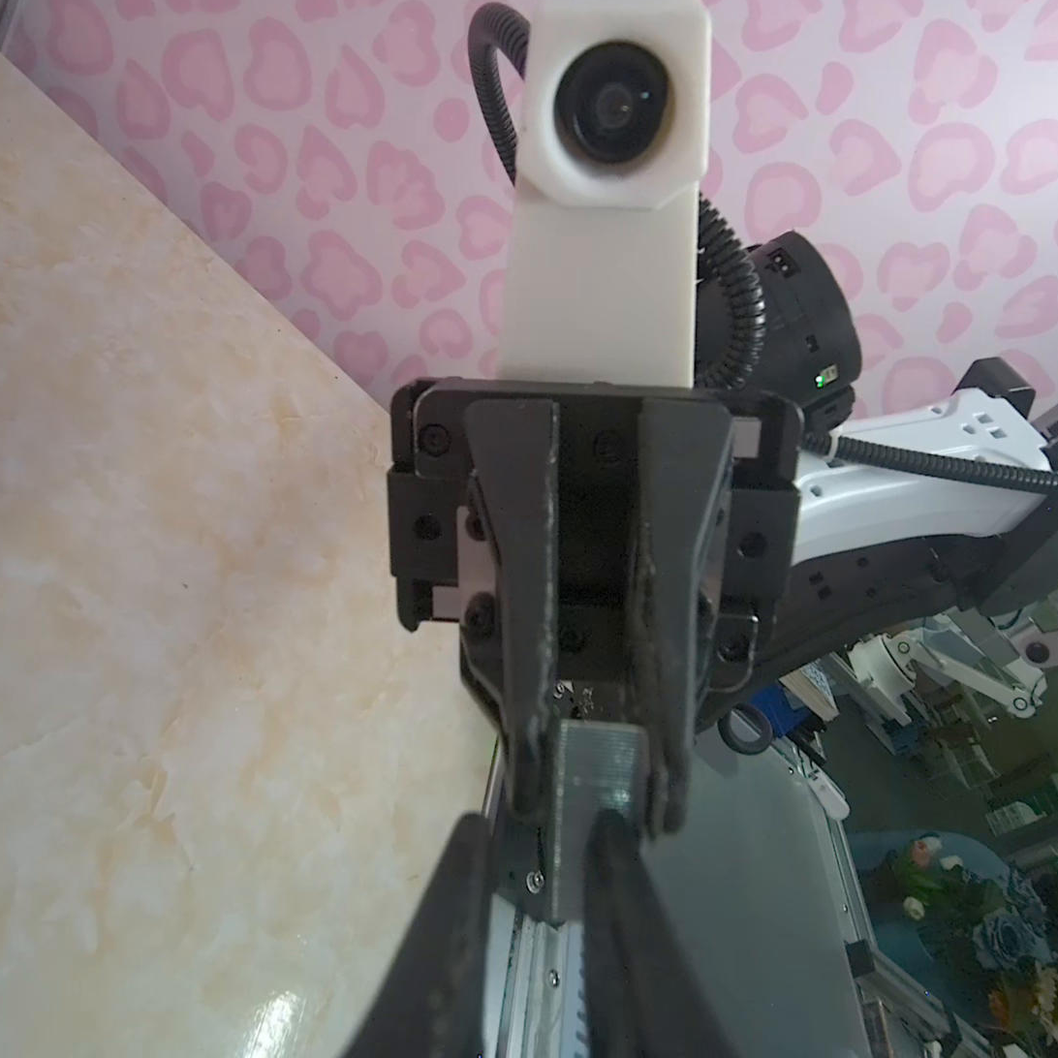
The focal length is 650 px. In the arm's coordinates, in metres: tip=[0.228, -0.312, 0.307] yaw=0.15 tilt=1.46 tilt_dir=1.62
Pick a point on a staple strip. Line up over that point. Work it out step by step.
Staple strip: pixel (597, 764)
Where the gripper would land: (532, 850)
Gap right in the image ≈ -0.004 m
Gap up in the image ≈ 0.004 m
Image right, in the arm's axes = (cos(yaw), sin(yaw)) = (cos(0.15), sin(0.15)) = (0.989, 0.149)
Image up, in the arm's axes = (-sin(yaw), cos(yaw)) = (-0.149, 0.989)
Move = gap right × image right + gap up × image up = -0.004 × (0.989, 0.149) + 0.004 × (-0.149, 0.989) = (-0.005, 0.003) m
New position = tip + move = (0.228, -0.312) + (-0.005, 0.003) = (0.223, -0.309) m
Length of the move = √((-0.005)² + 0.003²) = 0.006 m
Lined up before moving (within 0.02 m)? 0.006 < 0.02, so yes
